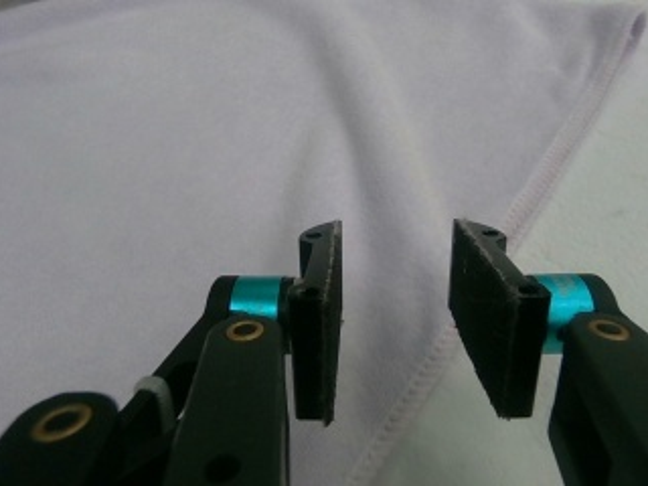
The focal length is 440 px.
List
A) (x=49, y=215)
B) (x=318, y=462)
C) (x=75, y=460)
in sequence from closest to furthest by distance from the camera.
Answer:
(x=75, y=460) < (x=318, y=462) < (x=49, y=215)

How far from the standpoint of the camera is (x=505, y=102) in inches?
7.48

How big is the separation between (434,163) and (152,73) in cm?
16.2

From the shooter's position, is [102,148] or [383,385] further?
[102,148]

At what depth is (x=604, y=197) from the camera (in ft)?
0.502

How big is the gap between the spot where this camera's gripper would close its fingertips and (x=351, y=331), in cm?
3.2

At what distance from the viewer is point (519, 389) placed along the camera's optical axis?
72 mm

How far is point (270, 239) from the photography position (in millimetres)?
162

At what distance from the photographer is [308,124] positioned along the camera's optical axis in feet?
0.650

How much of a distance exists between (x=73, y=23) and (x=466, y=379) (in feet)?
1.035

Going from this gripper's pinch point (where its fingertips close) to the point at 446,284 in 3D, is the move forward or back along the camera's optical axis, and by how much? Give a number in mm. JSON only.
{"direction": "forward", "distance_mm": 30}

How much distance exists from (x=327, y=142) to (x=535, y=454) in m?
0.137

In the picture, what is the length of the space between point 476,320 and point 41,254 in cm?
16.4

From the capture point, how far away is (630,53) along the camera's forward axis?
0.199m

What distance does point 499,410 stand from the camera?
7.6 centimetres

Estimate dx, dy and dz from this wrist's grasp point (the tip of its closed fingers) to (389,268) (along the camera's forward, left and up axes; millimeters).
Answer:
(37, -7, 0)

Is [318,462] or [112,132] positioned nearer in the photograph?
[318,462]

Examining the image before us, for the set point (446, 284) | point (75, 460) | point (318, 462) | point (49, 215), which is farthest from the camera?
point (49, 215)

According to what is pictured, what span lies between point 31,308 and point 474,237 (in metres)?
0.152

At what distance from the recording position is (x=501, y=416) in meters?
0.075

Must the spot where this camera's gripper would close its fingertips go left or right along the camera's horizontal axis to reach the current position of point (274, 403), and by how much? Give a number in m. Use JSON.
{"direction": "left", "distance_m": 0.022}

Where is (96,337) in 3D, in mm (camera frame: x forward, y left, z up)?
(148, 75, -31)

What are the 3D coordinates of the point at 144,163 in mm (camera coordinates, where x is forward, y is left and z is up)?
(197, 78, 35)

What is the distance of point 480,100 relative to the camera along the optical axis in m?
0.193

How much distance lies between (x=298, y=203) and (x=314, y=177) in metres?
0.015

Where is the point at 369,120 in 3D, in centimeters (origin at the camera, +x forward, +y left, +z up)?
(19.4, -2.1, 5.4)

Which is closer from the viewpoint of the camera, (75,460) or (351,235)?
(75,460)
